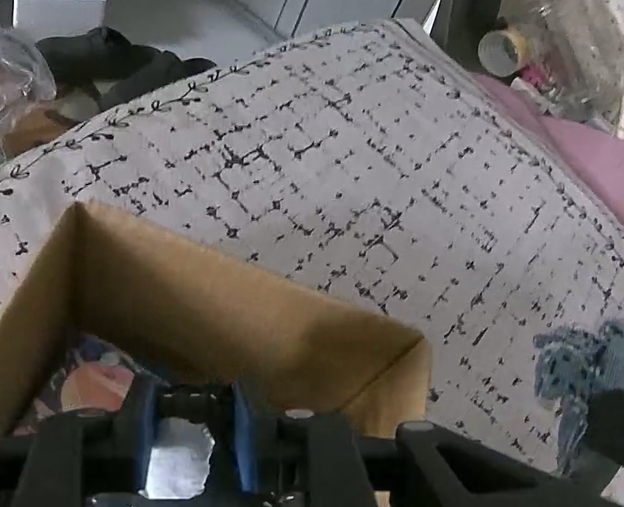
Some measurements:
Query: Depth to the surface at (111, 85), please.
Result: 0.97 meters
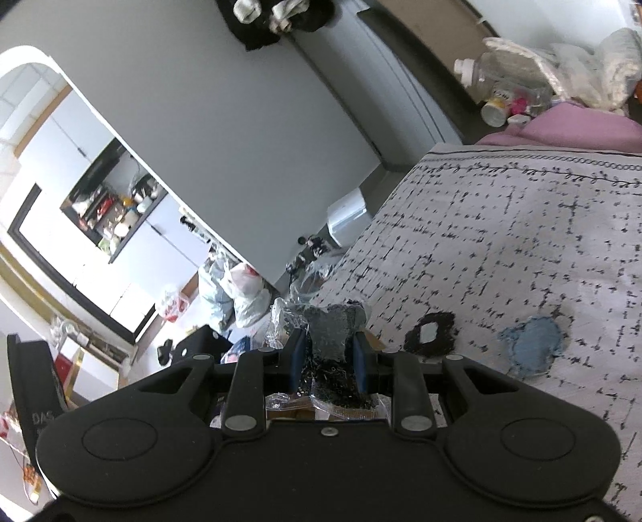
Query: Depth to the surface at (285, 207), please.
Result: 1.41 meters
